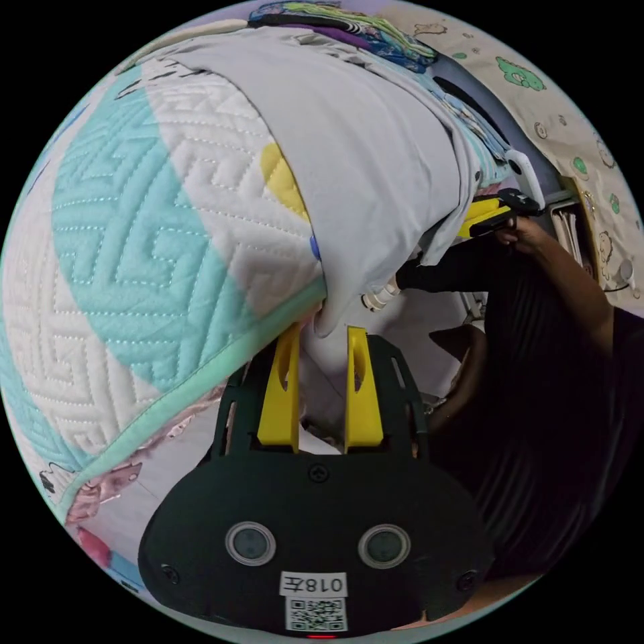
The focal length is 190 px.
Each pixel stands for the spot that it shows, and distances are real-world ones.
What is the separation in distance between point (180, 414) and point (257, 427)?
0.070 m

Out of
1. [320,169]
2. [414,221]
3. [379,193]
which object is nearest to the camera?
[320,169]

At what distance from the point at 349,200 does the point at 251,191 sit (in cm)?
5.9

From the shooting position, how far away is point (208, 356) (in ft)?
0.287

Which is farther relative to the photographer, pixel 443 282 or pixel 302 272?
pixel 443 282

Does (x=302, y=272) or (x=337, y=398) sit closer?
(x=302, y=272)

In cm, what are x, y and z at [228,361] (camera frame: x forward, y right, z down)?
(9.7, -5.4, 1.8)

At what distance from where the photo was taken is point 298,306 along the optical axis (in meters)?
0.115

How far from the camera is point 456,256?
0.398 m

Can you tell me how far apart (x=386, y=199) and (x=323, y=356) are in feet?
1.991

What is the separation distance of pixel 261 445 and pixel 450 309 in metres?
1.170

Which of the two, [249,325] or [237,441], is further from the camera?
[249,325]

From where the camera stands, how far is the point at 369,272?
0.142 meters

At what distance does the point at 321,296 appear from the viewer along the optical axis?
127 mm

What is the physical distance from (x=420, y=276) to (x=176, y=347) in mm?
601

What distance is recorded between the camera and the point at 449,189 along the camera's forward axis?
0.170 metres

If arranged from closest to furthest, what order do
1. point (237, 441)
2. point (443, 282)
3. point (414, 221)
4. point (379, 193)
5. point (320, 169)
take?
point (237, 441) < point (320, 169) < point (379, 193) < point (414, 221) < point (443, 282)

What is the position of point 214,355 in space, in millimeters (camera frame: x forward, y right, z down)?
(90, -59, 15)

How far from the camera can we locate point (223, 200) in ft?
0.212

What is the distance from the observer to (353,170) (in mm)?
91

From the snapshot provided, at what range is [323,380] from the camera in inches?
27.27

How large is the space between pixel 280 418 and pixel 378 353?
6.0cm

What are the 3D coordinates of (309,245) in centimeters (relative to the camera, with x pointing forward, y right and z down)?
(10.0, -0.8, -4.6)
